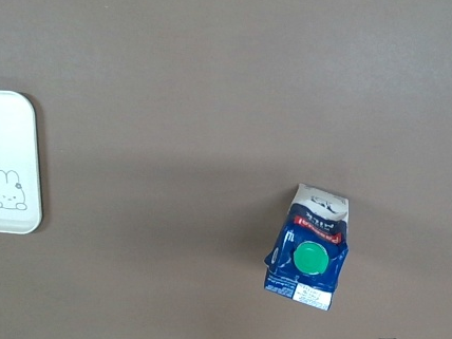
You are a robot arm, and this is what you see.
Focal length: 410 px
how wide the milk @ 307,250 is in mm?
71
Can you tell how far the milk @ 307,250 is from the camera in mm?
406
